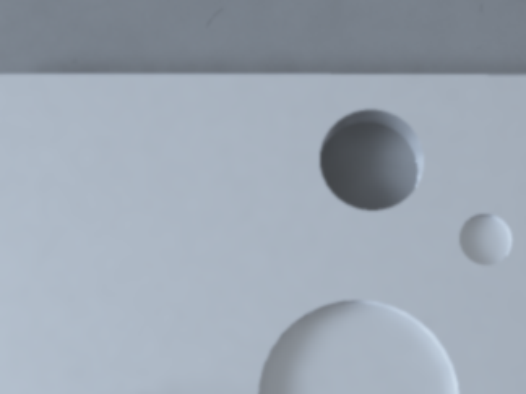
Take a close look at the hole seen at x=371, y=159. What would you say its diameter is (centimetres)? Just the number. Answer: 2.5
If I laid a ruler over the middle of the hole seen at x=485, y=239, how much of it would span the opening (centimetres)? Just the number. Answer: 1.2
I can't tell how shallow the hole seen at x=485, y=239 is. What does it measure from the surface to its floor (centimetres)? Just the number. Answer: 0.3
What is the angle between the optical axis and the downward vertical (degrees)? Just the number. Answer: 11
